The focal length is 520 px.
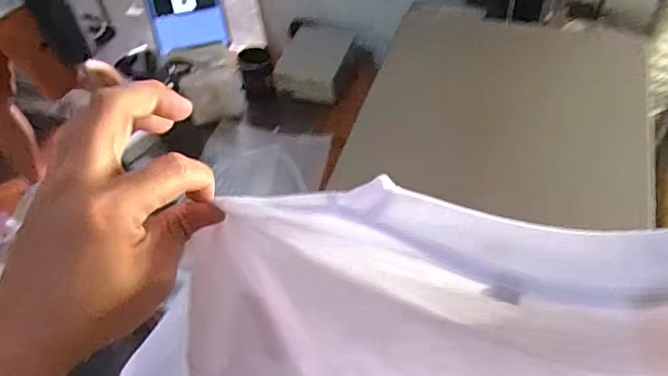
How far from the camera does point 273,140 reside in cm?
107.9

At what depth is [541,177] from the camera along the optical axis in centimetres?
68.1

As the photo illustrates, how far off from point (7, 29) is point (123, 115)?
1.375 m

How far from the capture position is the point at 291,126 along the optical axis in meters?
1.214

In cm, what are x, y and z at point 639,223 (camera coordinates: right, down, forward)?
(36.9, 4.3, 62.9)

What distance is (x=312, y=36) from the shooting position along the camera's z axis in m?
1.256

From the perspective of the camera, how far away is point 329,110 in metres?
1.197

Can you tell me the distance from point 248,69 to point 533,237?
1.030 meters

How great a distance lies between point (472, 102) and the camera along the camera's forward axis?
2.353 feet

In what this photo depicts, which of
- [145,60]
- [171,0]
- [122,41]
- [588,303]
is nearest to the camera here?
[588,303]

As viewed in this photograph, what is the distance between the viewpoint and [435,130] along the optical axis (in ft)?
2.390

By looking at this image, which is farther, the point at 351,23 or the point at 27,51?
the point at 27,51

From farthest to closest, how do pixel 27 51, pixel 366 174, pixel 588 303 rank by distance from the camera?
pixel 27 51, pixel 366 174, pixel 588 303

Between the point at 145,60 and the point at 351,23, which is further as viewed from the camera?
the point at 351,23

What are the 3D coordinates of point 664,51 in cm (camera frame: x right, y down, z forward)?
(61.3, -25.4, 96.6)

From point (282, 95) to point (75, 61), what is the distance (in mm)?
475

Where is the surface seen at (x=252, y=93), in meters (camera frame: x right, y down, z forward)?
(-0.188, -0.219, 1.202)

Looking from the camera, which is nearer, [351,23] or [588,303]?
[588,303]

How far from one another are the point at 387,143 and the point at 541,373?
1.534ft

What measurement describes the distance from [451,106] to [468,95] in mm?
27

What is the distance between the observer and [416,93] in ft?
2.407

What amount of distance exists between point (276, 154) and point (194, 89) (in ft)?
0.735

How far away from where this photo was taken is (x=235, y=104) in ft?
3.761
